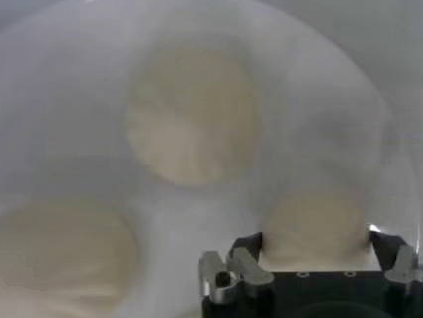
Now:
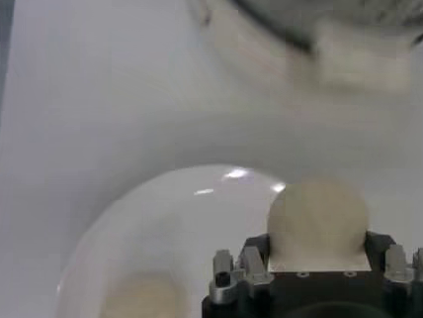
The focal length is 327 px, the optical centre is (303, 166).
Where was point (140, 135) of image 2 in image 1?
out of view
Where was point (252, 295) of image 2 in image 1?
on the gripper
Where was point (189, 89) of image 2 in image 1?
out of view
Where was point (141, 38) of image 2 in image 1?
out of view
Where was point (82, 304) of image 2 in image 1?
out of view
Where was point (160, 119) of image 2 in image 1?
out of view
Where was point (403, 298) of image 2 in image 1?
on the gripper
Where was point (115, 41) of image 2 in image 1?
out of view
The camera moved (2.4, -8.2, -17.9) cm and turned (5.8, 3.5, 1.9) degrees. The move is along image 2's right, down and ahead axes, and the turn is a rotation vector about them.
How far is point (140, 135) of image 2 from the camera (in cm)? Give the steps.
Same point in image 1: out of view, so can't triangulate
Estimated depth ≈ 37.0 cm
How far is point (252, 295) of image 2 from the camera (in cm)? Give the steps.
Same point in image 1: it moves with the camera, so can't triangulate
Estimated depth ≈ 14.7 cm
